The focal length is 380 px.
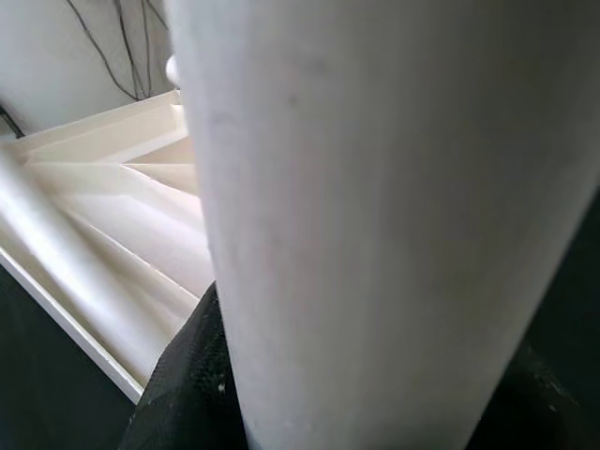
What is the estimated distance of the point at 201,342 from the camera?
2.52 inches

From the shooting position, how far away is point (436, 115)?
40 mm

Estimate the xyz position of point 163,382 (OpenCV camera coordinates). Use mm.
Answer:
(-21, 26, 61)

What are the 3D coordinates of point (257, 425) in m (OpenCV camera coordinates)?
(-0.007, 0.033, 0.062)

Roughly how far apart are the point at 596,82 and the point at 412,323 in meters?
0.035

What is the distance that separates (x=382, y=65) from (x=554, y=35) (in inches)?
0.65

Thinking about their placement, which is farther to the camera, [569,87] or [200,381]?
[200,381]

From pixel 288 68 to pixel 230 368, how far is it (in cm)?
4.7

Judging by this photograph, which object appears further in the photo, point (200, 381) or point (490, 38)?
point (200, 381)

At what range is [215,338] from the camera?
0.212 ft

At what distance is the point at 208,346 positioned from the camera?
64 millimetres

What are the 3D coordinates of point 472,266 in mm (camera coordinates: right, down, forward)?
(23, 6, 49)

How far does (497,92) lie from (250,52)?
2.6cm

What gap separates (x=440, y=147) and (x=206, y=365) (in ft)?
0.157

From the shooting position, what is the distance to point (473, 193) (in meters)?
0.044

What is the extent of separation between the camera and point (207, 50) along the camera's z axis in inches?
1.74

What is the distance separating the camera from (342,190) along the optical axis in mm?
45

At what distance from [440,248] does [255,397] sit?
1.46 inches

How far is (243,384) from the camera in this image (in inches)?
2.42

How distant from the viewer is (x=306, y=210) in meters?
0.047
